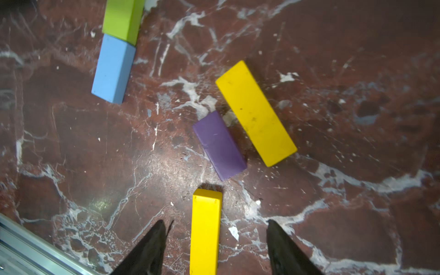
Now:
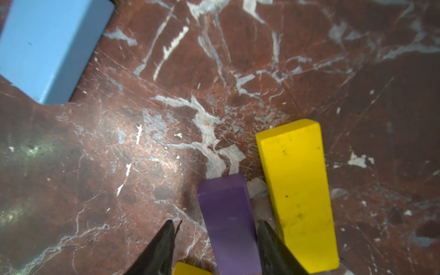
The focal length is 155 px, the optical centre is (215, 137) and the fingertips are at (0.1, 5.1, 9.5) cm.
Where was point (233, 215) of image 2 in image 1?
[215, 132]
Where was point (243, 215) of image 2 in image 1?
[222, 131]
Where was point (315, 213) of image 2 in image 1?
[263, 114]
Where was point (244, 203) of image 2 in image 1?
[219, 122]
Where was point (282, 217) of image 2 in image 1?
[243, 123]
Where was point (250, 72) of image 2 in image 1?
[204, 52]
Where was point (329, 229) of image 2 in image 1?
[276, 122]
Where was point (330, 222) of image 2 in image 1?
[275, 117]
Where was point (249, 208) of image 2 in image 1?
[222, 124]
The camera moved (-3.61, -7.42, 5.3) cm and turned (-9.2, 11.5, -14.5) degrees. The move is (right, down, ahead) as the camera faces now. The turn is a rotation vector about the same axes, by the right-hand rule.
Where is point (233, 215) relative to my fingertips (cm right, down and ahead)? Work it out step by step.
Same point in image 1: (215, 132)
Lens distortion: small
With the camera's turn undone = (215, 132) rotated by (9.2, -11.5, 14.5) degrees = (188, 103)
Parallax in y = 103 - 215 = -112 px
Pixels from centre = 103 - 137 = -34 px
Depth = (focal length * move down - pixels from centre * move ahead) / parallax = (155 * (-7.42) - (-34) * 5.3) / (-112) = (-1150.1 - (-180.2)) / (-112) = -969.9 / (-112) = 8.7 cm
Right of the camera ~ 1.0 cm
Down from the camera ~ 4.1 cm
Offset = (right, down, depth) - fingertips = (1.0, 4.1, 8.7) - (0.1, 5.1, 9.5) = (0.9, -1.0, -0.8) cm
Between the fingers? maybe
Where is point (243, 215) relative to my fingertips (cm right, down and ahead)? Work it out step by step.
Same point in image 1: (222, 131)
Lens distortion: small
With the camera's turn undone = (222, 131) rotated by (9.2, -11.5, 14.5) degrees = (195, 104)
Parallax in y = 104 - 215 = -111 px
Pixels from centre = 104 - 137 = -33 px
Depth = (focal length * move down - pixels from centre * move ahead) / parallax = (155 * (-7.42) - (-33) * 5.3) / (-111) = (-1150.1 - (-174.9)) / (-111) = -975.2 / (-111) = 8.8 cm
Right of the camera ~ 1.6 cm
Down from the camera ~ 4.1 cm
Offset = (right, down, depth) - fingertips = (1.6, 4.1, 8.8) - (0.1, 5.1, 9.5) = (1.5, -1.0, -0.7) cm
Between the fingers? maybe
